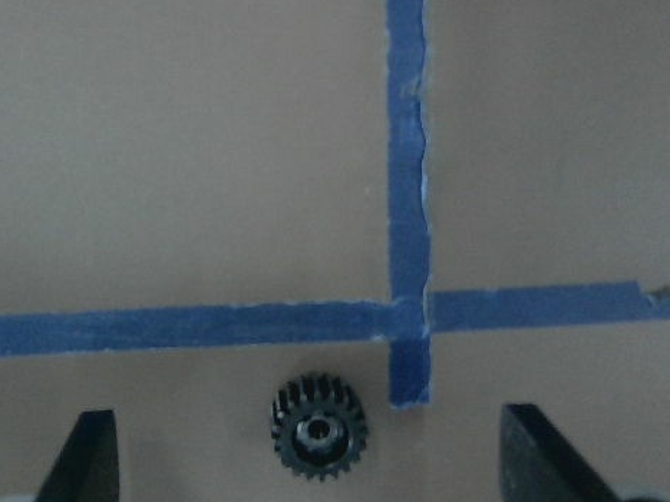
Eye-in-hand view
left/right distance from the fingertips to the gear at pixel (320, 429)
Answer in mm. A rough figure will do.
It comes to 4 mm to the right.
